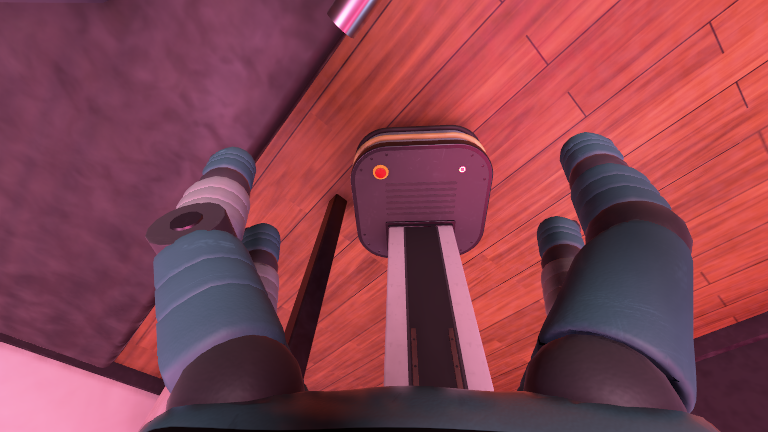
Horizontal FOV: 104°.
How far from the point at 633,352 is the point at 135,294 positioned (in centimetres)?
53.9

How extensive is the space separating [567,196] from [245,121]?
4.210ft

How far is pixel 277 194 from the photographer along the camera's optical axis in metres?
1.259

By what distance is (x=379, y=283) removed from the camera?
60.89 inches

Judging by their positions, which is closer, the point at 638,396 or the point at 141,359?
the point at 638,396

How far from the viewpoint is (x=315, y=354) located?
6.383ft

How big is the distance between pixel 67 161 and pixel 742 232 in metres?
2.103

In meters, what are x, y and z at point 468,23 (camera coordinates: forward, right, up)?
(0.895, 0.250, 0.571)

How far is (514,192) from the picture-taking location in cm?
121.7

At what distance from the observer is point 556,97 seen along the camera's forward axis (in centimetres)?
100.5

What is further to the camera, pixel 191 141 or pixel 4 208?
pixel 4 208

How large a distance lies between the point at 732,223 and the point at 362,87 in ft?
5.326

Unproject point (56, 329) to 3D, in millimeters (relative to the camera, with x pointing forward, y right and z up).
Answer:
(472, -512, -177)

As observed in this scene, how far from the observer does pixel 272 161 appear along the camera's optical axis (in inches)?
46.19

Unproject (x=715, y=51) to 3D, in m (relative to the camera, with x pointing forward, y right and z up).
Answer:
(0.915, 1.005, 0.499)

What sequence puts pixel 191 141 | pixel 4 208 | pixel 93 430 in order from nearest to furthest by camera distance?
pixel 191 141 < pixel 4 208 < pixel 93 430

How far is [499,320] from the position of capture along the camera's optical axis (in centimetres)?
168.6

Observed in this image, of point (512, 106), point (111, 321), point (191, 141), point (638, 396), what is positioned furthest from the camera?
point (512, 106)

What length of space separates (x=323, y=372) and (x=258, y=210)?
134.2 centimetres

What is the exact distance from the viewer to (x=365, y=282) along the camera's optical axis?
1546 mm

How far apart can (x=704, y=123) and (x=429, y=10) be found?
1021mm

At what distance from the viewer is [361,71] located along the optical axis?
979 millimetres

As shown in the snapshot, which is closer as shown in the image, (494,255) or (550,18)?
(550,18)
